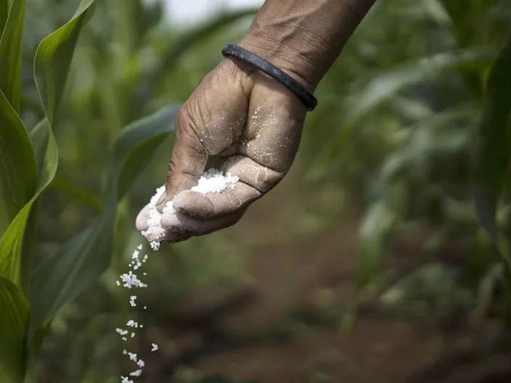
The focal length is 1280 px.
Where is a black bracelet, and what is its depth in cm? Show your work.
Pixel: (272, 73)
Edges: (226, 45), (317, 102)
Apparent span = √((317 - 226)² + (102 - 45)²) = 107 px
True span ≈ 6.6 cm
Distance = focal length × true span / apparent span = 1280 × 6.6 / 107 = 79.0 cm
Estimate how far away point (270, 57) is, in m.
0.795
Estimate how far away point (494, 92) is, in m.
0.936
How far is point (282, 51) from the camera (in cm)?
79.4
